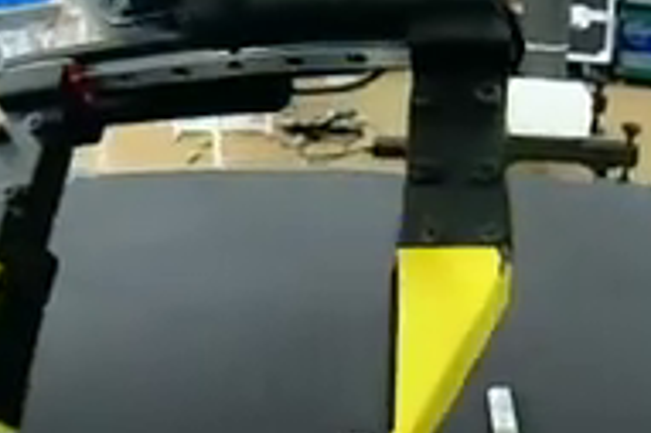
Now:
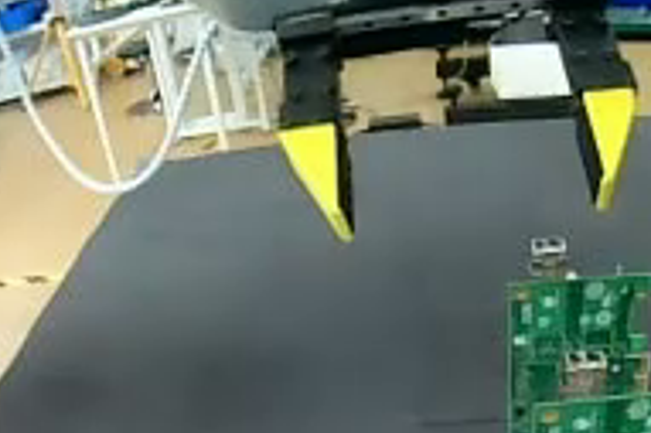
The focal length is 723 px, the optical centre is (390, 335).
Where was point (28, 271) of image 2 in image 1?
hidden
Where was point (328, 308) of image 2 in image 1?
[202, 391]
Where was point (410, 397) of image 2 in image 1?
out of view
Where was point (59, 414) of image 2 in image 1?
out of view
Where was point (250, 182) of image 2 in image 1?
[188, 209]
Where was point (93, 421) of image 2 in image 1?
out of view
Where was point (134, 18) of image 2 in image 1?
hidden
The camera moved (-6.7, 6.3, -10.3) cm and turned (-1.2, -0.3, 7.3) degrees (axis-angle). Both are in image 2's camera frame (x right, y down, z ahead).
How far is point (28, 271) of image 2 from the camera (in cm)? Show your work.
Match in image 1: hidden, so can't triangulate
Depth by eye ≈ 224.6 cm
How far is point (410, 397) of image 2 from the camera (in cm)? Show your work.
Match in image 1: out of view, so can't triangulate
Depth by eye ≈ 47.0 cm
